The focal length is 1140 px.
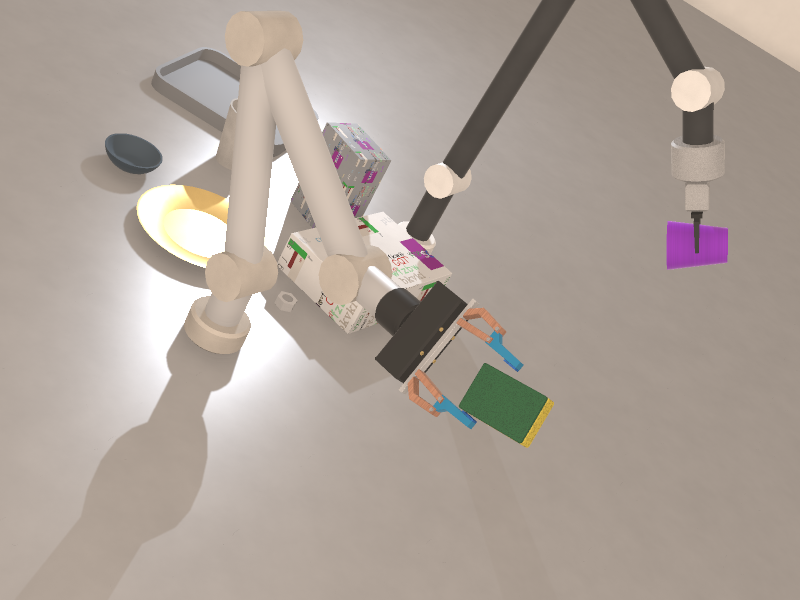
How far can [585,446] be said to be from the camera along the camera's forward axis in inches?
64.07

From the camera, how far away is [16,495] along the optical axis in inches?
44.24

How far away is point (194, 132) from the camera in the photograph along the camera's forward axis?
1.83 metres

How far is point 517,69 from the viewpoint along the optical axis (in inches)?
64.41

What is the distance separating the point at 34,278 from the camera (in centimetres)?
138.7

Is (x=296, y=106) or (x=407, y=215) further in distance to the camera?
(x=407, y=215)

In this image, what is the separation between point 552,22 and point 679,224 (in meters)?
0.33

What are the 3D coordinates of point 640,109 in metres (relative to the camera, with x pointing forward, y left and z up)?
(2.933, -0.621, 0.492)

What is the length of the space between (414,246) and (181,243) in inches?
14.25

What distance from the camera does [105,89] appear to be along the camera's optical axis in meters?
1.81

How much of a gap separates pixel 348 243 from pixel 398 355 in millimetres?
155

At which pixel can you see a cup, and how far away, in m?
[686, 245], 1.550 m

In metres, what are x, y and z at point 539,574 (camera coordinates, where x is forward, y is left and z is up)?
(1.372, -0.169, -0.332)

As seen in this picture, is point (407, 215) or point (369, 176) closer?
point (369, 176)

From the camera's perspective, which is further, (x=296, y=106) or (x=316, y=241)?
(x=316, y=241)

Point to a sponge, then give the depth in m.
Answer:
(506, 405), 1.188 m

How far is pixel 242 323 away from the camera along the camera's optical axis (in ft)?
4.72

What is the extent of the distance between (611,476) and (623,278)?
1.970 ft

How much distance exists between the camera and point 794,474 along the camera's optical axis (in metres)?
1.83
